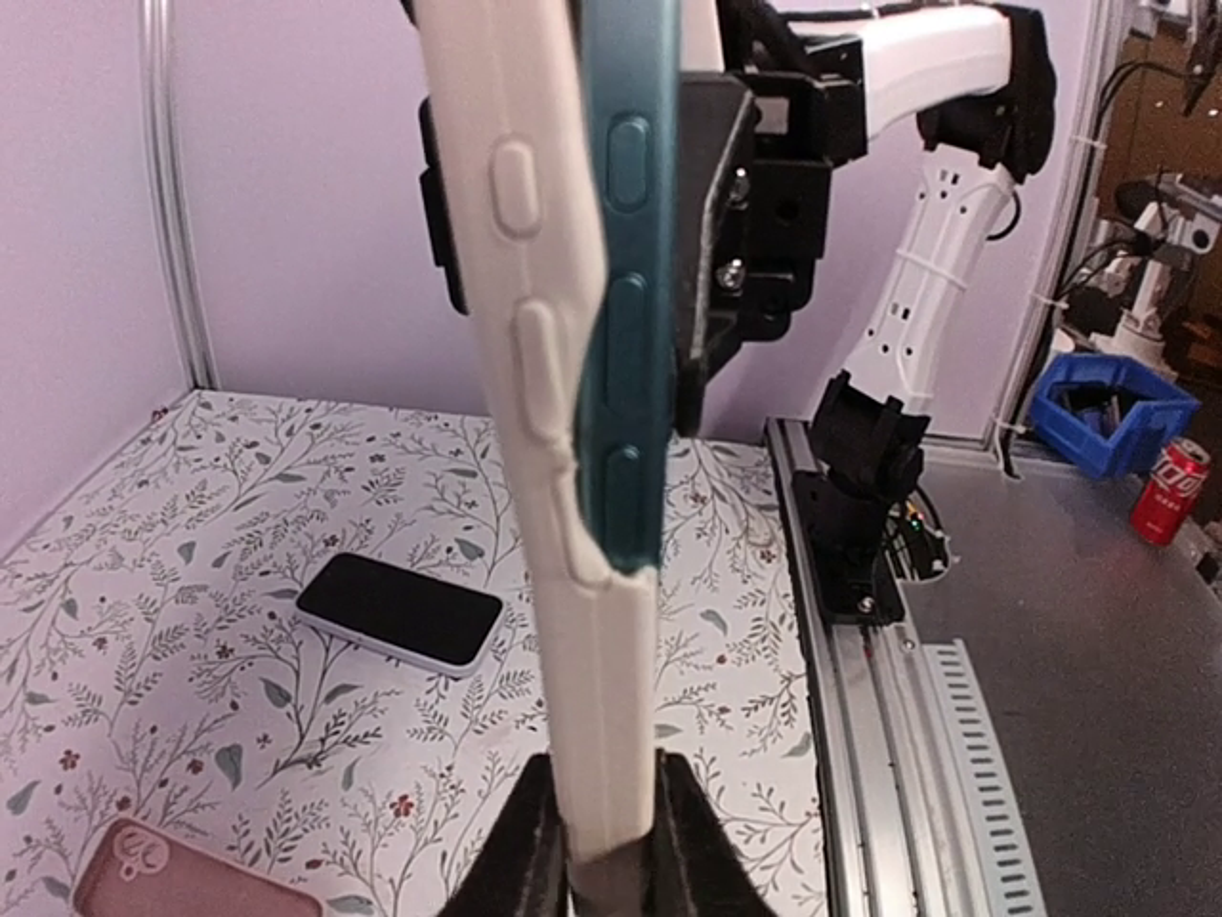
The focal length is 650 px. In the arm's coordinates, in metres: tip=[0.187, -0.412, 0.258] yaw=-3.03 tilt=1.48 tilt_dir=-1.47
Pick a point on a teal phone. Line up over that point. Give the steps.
Teal phone: at (634, 287)
Where the gripper would land: (606, 778)
Gap right in the picture ≈ -0.004 m
Gap up in the picture ≈ -0.007 m (measured in the arm's xy plane; from this camera angle, the point appears above the landing spot)
Picture right, in the arm's axes = (cos(yaw), sin(yaw)) = (cos(-3.03), sin(-3.03)) = (-0.994, -0.111)
Picture up, in the arm's axes = (-sin(yaw), cos(yaw)) = (0.111, -0.994)
Move = gap right × picture right + gap up × picture up = -0.004 × (-0.994, -0.111) + (-0.007) × (0.111, -0.994) = (0.003, 0.007) m
Target = tip + move = (0.187, -0.412) + (0.003, 0.007) = (0.190, -0.405) m
Distance to move = √(0.003² + 0.007²) = 0.008 m
Lined up to begin with (within 0.02 m)? 0.008 < 0.02, so yes
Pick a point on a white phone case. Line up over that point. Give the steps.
White phone case: at (545, 383)
Where the gripper would land: (606, 778)
Gap right in the picture ≈ -0.010 m
Gap up in the picture ≈ -0.009 m (measured in the arm's xy plane; from this camera angle, the point appears above the landing spot)
Picture right, in the arm's axes = (cos(yaw), sin(yaw)) = (cos(-3.03), sin(-3.03)) = (-0.994, -0.111)
Picture up, in the arm's axes = (-sin(yaw), cos(yaw)) = (0.111, -0.994)
Move = gap right × picture right + gap up × picture up = -0.010 × (-0.994, -0.111) + (-0.009) × (0.111, -0.994) = (0.009, 0.010) m
Target = tip + move = (0.187, -0.412) + (0.009, 0.010) = (0.196, -0.402) m
Distance to move = √(0.009² + 0.010²) = 0.013 m
Lined up to begin with (within 0.02 m)? 0.013 < 0.02, so yes
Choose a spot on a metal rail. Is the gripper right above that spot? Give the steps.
Metal rail: at (898, 688)
Where the gripper would land: (606, 778)
Gap right in the picture ≈ 0.221 m
Gap up in the picture ≈ 0.208 m
Picture right, in the arm's axes = (cos(yaw), sin(yaw)) = (cos(-3.03), sin(-3.03)) = (-0.994, -0.111)
Picture up, in the arm's axes = (-sin(yaw), cos(yaw)) = (0.111, -0.994)
Move = gap right × picture right + gap up × picture up = 0.221 × (-0.994, -0.111) + 0.208 × (0.111, -0.994) = (-0.197, -0.231) m
Target = tip + move = (0.187, -0.412) + (-0.197, -0.231) = (-0.010, -0.643) m
Distance to move = √((-0.197)² + (-0.231)²) = 0.304 m
Lined up (within 0.02 m)? 0.304 ≥ 0.02, so no
